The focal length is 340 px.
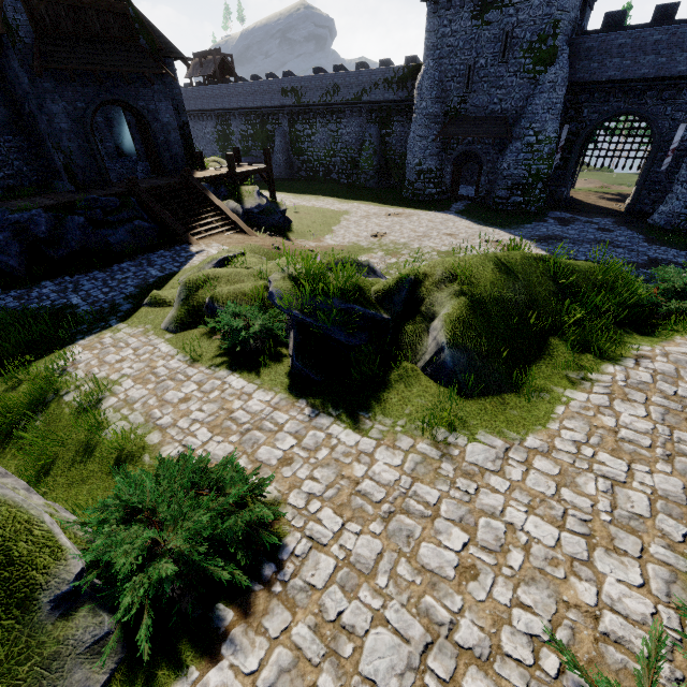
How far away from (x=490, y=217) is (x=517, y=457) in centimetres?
2605

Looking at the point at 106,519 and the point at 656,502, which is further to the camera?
the point at 656,502

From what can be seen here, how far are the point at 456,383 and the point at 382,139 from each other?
3693 centimetres

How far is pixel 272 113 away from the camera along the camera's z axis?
41969 mm

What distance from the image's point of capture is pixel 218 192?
20984 mm

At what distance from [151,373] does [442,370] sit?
6.27 meters

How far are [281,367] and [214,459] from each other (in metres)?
2.48

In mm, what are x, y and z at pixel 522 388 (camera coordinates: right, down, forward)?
(3217, 802, 6184)

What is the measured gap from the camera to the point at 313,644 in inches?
130

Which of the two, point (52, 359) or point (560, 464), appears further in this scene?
point (52, 359)

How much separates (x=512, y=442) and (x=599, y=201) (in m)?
36.4

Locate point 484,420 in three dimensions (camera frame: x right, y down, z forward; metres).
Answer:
(2.29, 1.25, 5.58)

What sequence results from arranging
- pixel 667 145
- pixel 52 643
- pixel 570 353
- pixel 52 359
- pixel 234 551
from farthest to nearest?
1. pixel 667 145
2. pixel 52 359
3. pixel 570 353
4. pixel 234 551
5. pixel 52 643

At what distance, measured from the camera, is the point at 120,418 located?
255 inches

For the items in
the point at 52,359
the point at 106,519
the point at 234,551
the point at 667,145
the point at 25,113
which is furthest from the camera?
the point at 667,145

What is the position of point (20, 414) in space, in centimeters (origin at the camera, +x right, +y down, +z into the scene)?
(-666, 147, 709)

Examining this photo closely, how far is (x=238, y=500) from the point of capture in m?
4.38

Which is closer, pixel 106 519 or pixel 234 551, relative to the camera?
pixel 106 519

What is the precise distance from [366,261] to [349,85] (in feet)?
110

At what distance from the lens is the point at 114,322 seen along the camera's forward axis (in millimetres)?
10125

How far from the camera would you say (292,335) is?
7.80 m

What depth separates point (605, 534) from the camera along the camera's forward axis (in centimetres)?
396

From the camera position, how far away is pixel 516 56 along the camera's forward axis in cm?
2433
